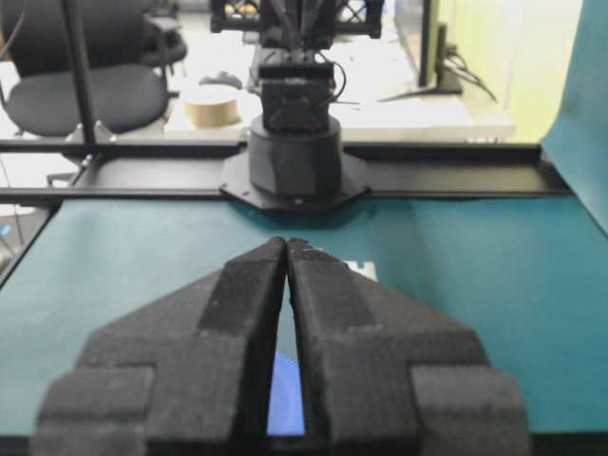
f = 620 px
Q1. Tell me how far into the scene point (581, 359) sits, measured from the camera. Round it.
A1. roughly 56 cm

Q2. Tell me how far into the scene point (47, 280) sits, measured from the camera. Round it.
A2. roughly 65 cm

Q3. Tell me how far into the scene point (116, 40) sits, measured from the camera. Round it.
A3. roughly 212 cm

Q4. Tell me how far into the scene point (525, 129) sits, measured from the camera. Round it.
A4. roughly 141 cm

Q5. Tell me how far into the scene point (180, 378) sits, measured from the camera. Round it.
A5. roughly 8 cm

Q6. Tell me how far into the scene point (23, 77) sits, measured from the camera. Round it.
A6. roughly 219 cm

